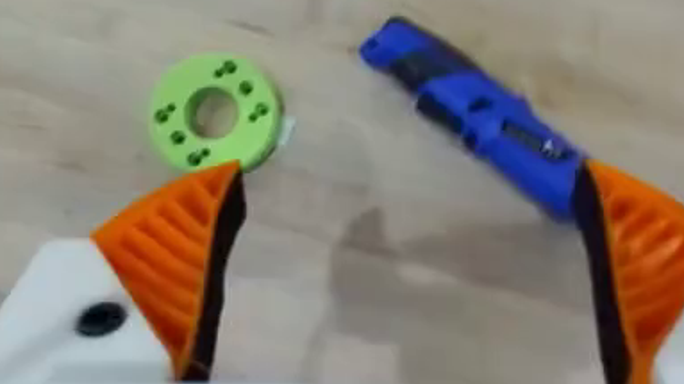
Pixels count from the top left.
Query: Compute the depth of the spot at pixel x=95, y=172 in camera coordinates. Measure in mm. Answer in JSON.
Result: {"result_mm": 479}
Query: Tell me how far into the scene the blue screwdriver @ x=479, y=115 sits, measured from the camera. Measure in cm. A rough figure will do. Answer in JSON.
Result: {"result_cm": 42}
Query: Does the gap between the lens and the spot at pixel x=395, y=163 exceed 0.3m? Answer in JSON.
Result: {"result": true}
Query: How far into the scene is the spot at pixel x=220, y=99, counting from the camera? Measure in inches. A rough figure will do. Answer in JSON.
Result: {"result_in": 19}
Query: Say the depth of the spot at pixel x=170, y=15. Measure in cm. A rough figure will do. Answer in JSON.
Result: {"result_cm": 49}
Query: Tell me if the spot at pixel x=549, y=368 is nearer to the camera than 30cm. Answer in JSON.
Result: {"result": false}
